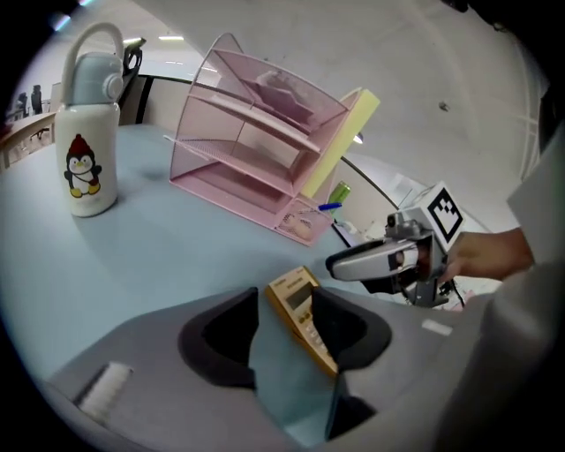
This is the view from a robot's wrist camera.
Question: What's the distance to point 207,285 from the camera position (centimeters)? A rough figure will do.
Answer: 12cm

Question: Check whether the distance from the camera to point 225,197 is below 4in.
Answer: no

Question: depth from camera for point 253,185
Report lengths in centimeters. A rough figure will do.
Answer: 38cm

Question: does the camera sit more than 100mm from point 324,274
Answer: yes

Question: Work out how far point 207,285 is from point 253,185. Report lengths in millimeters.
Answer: 309mm

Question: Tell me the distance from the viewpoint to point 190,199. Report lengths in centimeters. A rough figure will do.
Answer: 20cm

